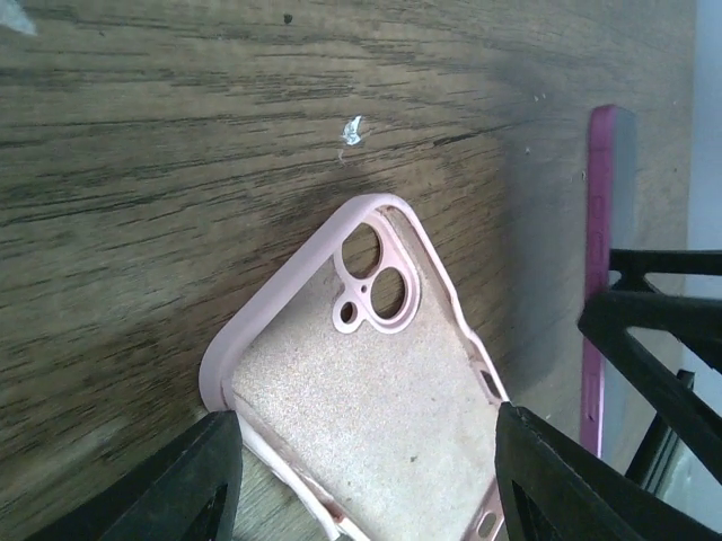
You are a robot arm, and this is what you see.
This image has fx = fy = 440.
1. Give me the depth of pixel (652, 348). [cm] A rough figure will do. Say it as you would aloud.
forty-two centimetres
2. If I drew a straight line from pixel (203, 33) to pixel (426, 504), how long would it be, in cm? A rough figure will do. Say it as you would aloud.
seventeen centimetres
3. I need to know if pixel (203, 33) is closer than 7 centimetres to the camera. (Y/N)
N
